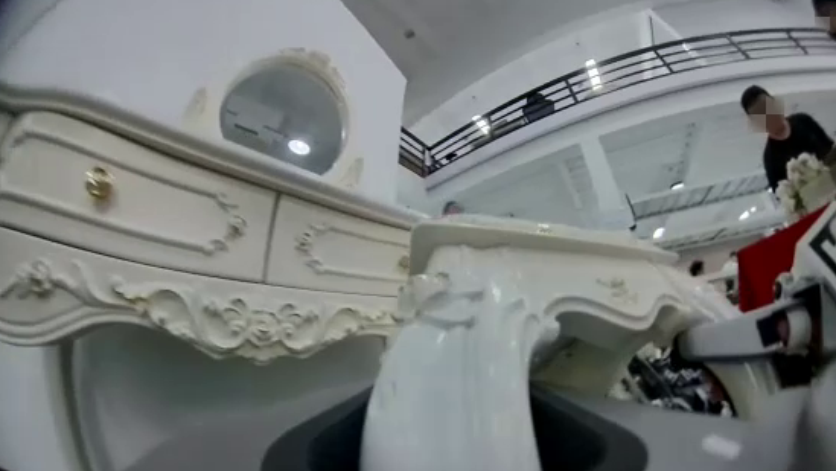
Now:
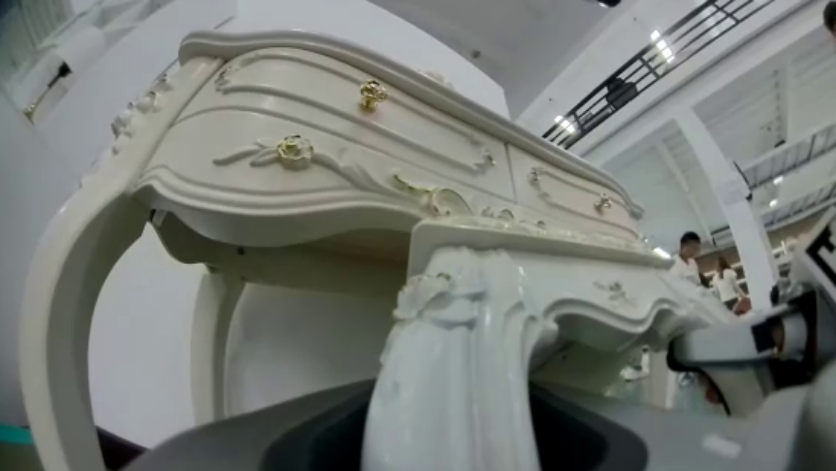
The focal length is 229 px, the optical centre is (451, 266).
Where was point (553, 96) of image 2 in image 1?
[477, 95]
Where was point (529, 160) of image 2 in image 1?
[309, 215]
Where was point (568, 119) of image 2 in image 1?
[484, 120]
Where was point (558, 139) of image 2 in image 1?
[468, 138]
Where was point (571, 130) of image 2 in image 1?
[485, 131]
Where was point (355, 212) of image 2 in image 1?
[92, 326]
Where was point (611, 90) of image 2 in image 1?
[529, 103]
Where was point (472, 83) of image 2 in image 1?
[370, 69]
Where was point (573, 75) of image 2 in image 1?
[500, 79]
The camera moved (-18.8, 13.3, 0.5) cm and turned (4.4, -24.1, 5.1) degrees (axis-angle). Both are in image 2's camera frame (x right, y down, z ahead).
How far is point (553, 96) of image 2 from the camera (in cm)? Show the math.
Match in image 1: (477, 95)
Lens distortion: too large to triangulate
Depth ~ 375.2 cm
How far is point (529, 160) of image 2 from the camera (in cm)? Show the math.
Match in image 1: (309, 215)
Lens distortion: too large to triangulate
Depth ~ 33.2 cm
